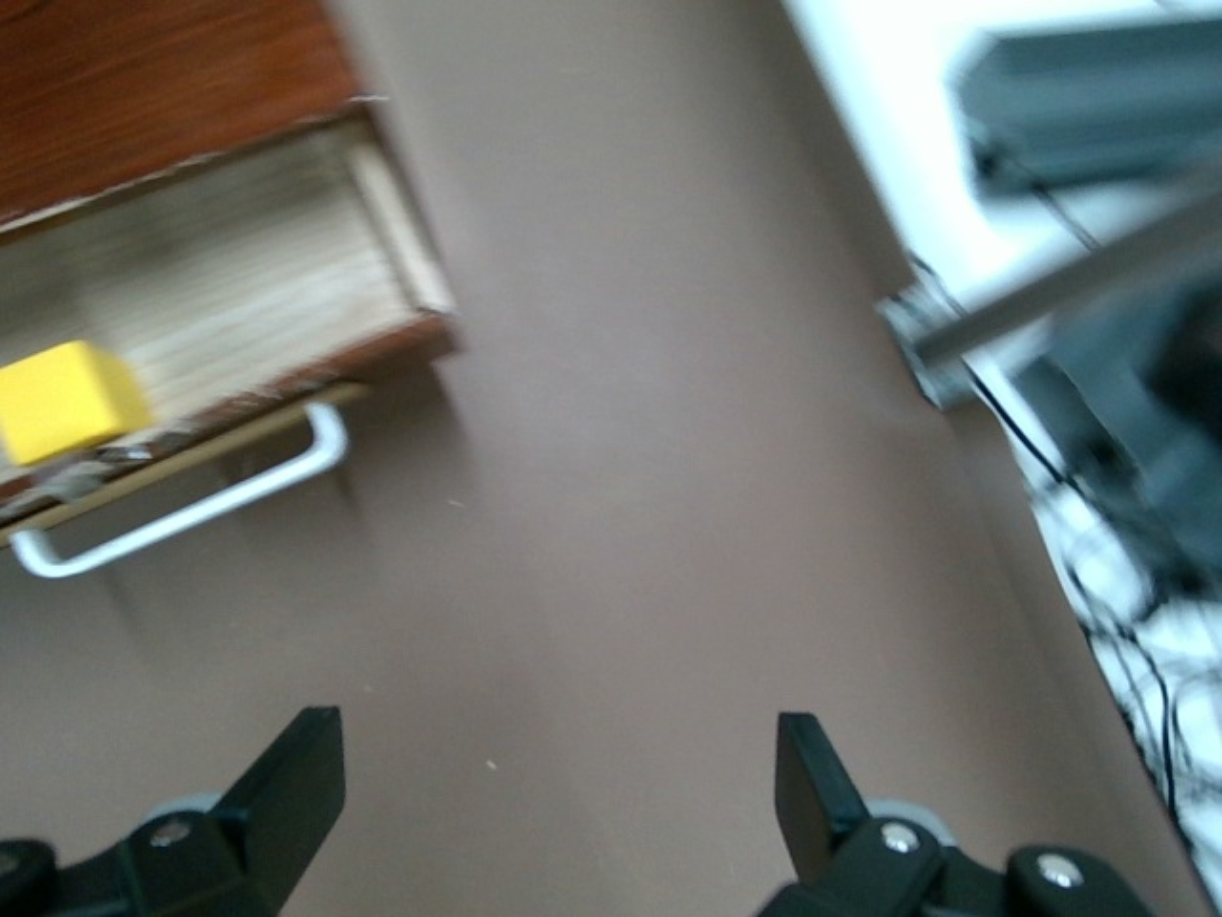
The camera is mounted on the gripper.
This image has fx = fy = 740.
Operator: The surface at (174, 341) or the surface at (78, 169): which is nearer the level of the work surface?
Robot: the surface at (174, 341)
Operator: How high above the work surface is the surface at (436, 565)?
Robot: about 0 mm
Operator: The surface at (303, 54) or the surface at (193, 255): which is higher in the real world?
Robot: the surface at (303, 54)
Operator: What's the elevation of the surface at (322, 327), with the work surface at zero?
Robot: about 121 mm
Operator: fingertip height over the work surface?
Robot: about 382 mm
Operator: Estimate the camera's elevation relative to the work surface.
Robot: about 551 mm
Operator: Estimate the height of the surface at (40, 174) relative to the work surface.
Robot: about 214 mm
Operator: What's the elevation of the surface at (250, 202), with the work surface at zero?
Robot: about 128 mm
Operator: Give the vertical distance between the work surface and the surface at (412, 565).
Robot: about 0 mm
